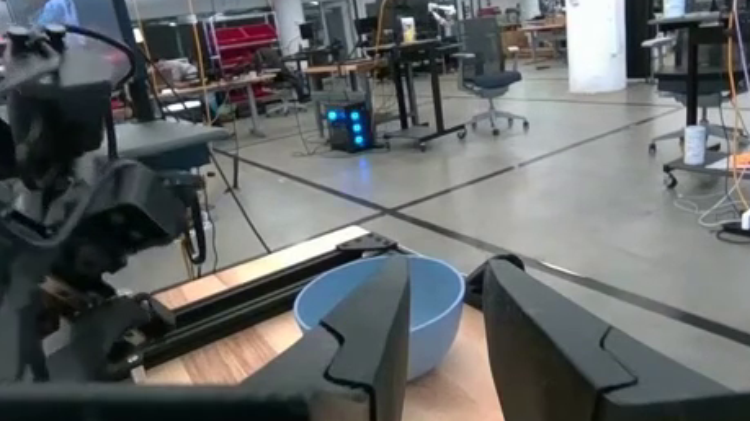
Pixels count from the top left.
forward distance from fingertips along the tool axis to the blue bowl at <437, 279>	13.3in
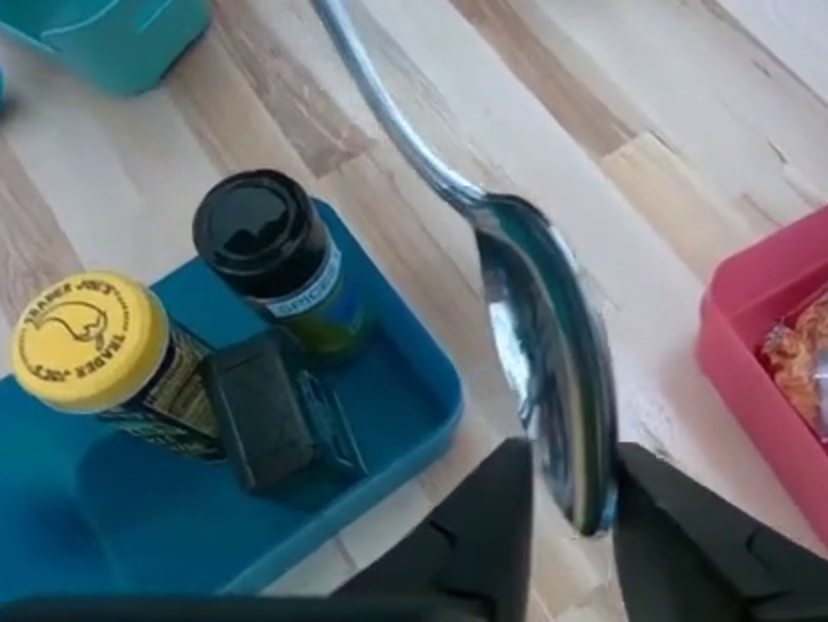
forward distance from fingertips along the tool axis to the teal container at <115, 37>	11.4in
